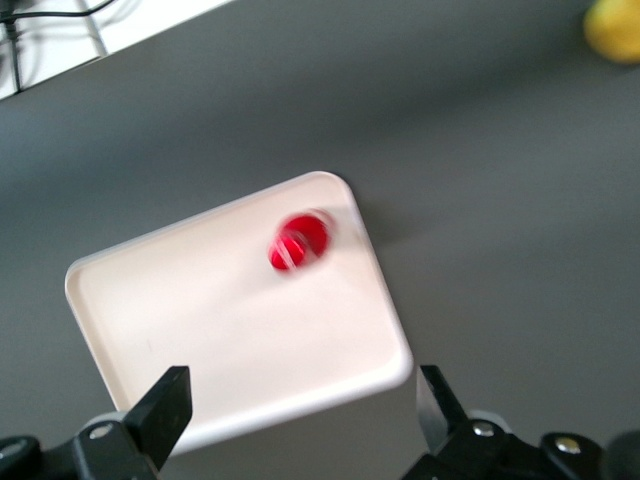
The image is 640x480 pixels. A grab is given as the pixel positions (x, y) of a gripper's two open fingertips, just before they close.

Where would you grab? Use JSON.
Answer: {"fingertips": [[281, 214], [317, 272]]}

